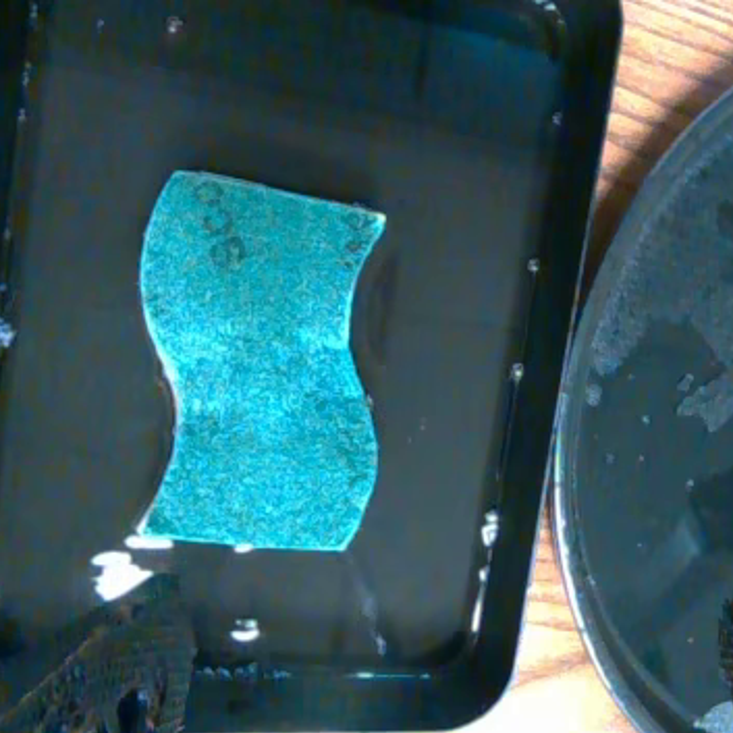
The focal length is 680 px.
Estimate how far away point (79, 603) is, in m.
0.229
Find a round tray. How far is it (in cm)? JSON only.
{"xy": [723, 416], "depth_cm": 29.0}
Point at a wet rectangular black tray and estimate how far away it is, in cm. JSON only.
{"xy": [567, 312], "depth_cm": 25.1}
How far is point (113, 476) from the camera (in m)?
0.228
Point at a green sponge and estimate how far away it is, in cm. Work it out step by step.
Location: (262, 364)
Edges: (254, 549), (264, 186)
Span in pixels = √((264 − 254)² + (549 − 186)²) = 363 px
Real span ≈ 12.8 cm
Distance from the camera = focal length × real span ÷ span in pixels = 680 × 12.8 ÷ 363 = 24.0 cm
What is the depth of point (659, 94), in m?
0.273
